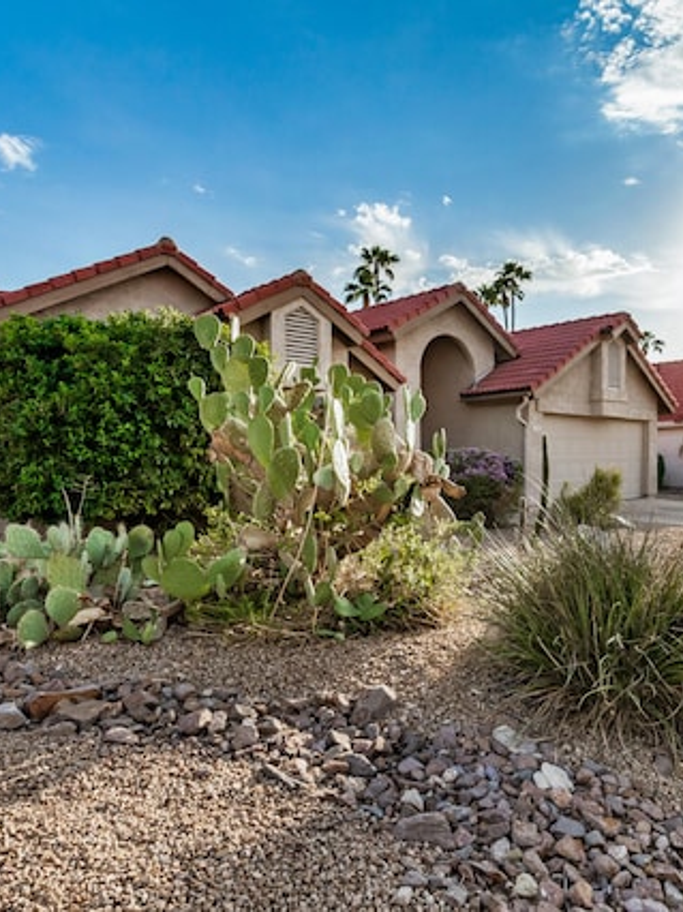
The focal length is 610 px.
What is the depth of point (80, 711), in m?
2.93
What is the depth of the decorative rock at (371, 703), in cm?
311.9
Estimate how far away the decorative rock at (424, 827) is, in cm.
227.1
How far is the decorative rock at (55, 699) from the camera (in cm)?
295.3
